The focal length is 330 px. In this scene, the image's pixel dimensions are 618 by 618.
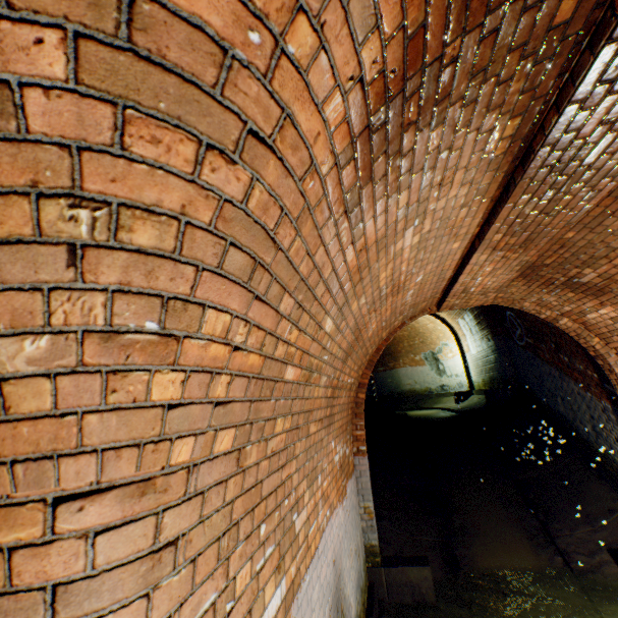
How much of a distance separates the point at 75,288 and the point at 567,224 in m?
3.79

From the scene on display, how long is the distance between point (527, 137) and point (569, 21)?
2.41ft

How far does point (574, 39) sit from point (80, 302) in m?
2.19

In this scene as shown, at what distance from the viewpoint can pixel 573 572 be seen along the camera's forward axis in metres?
5.02

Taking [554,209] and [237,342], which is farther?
[554,209]

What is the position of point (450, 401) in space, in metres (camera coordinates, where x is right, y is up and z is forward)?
(6.93, -4.53, 15.81)

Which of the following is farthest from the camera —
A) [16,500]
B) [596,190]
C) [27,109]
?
[596,190]

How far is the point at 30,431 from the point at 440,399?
60.8 feet

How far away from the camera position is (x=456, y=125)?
5.34 feet

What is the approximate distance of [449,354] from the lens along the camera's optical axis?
1664cm

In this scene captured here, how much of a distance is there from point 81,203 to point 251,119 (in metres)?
0.43

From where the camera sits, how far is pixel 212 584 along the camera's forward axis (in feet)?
3.54

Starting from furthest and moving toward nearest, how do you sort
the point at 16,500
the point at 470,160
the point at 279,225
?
the point at 470,160
the point at 279,225
the point at 16,500

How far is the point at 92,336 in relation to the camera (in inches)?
28.9

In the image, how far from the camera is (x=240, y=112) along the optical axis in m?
0.78

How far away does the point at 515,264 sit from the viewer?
3886mm

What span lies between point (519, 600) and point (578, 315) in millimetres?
4437

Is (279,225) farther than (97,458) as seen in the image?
Yes

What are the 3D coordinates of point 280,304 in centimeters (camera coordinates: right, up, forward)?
(-11, 2, 133)

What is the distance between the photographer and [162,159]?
0.72 meters

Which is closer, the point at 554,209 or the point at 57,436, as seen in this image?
the point at 57,436

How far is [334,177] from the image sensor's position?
3.99 ft

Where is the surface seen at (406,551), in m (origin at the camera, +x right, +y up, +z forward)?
(1.75, -4.32, 5.77)
